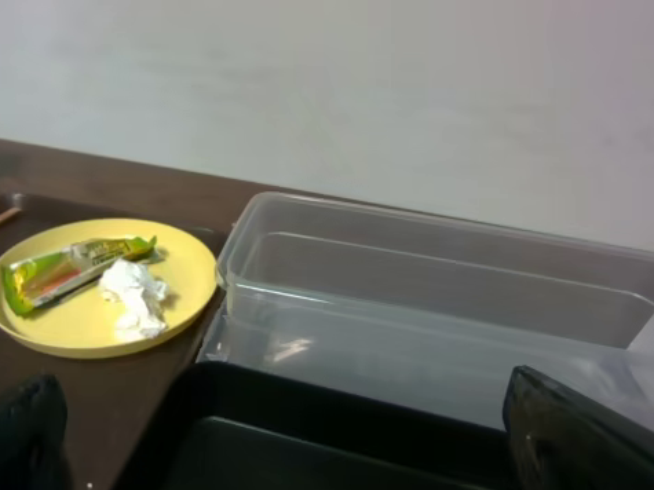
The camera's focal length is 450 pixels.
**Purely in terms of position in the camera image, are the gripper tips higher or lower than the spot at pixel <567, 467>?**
higher

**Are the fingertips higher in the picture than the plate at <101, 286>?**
no

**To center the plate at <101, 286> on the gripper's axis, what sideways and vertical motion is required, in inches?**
left: 5.5 in, down: 4.1 in

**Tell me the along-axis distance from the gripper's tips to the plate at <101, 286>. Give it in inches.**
approx. 9.2 in

